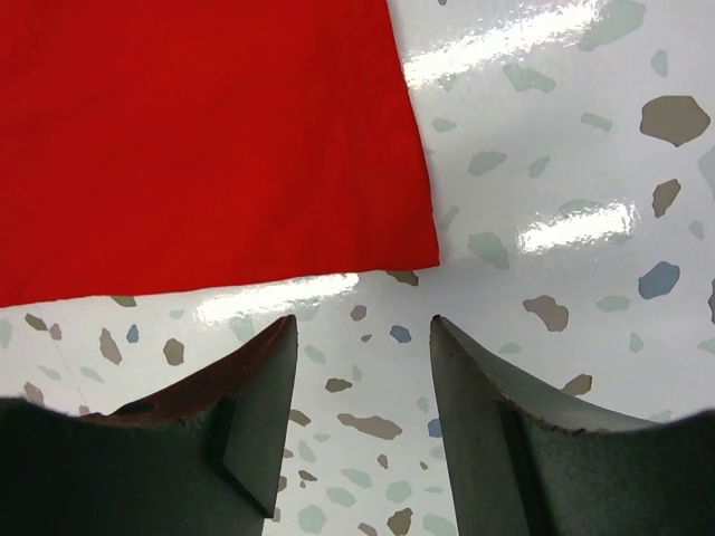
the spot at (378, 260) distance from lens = 0.184 m
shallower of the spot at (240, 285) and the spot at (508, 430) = the spot at (508, 430)
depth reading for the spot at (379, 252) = 0.183 m
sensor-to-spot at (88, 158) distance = 0.199 m
